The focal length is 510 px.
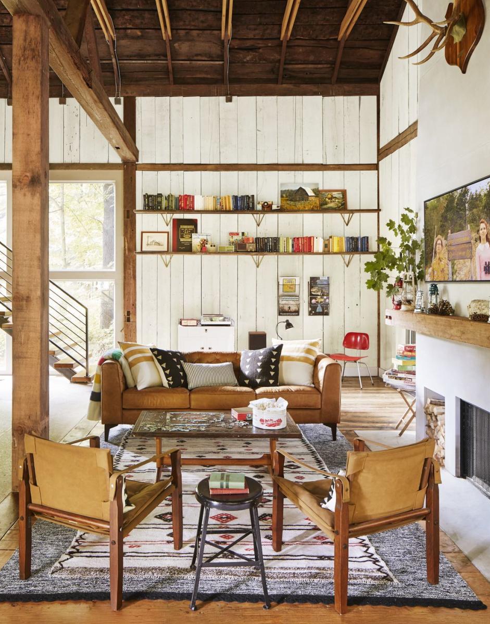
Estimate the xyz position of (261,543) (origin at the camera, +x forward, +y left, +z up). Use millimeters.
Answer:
(2554, -81, -1165)

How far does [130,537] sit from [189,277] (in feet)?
18.4

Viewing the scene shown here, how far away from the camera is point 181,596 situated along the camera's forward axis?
242cm

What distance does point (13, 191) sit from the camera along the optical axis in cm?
354

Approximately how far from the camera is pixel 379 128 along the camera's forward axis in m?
8.16

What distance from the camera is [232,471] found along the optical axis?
400 centimetres

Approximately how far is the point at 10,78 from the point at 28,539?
7.69 metres

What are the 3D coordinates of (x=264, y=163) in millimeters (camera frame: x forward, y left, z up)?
(8247, -314, 2426)

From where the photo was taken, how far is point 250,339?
26.5 feet

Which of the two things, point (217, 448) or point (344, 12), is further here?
point (344, 12)

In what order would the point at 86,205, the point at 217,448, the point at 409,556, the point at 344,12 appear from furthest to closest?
the point at 86,205 → the point at 344,12 → the point at 217,448 → the point at 409,556

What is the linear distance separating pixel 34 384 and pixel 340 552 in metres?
2.36

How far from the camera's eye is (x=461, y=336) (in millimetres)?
3610

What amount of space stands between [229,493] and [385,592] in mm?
910

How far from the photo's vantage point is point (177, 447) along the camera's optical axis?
4.68m

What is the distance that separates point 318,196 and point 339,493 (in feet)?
21.7

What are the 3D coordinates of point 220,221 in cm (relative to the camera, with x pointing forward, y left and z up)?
(827, 40, 148)

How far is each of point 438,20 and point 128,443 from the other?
15.4 feet

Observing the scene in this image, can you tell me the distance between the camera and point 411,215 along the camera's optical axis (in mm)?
7081

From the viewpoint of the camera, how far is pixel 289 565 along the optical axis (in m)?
2.70

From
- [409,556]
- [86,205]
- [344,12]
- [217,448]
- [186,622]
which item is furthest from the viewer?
[86,205]

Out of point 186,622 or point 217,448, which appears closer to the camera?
point 186,622

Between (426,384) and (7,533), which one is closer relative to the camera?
(7,533)
